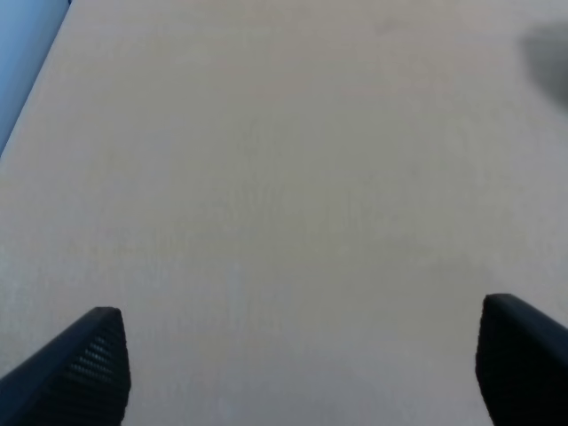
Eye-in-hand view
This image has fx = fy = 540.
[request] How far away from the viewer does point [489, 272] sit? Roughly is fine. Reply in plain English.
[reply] Seen from the camera, point [489, 272] lies at a depth of 16 in.
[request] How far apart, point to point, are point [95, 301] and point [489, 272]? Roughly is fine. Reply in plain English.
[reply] In the real scene, point [95, 301] and point [489, 272] are separated by 11 in, point to point.
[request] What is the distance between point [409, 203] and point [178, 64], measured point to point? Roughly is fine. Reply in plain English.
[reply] The 3D distance between point [409, 203] and point [178, 64] comes to 10 in.
